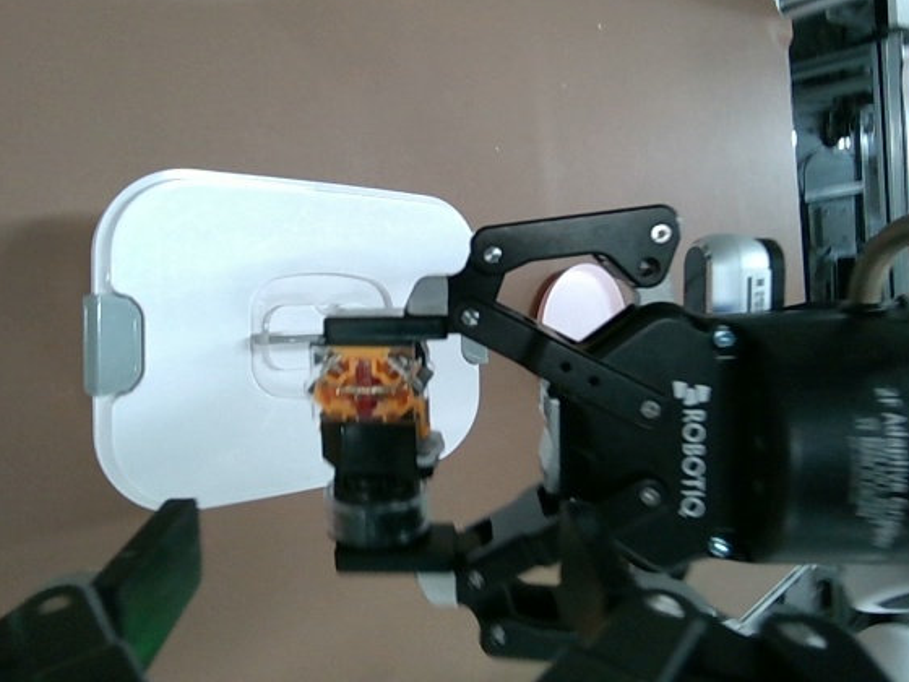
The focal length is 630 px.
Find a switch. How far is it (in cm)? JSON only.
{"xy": [370, 392], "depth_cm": 15.7}
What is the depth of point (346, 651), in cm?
68.3
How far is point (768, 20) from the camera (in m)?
1.227
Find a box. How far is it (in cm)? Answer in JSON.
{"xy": [195, 392], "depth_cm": 43.6}
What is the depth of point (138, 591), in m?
0.119
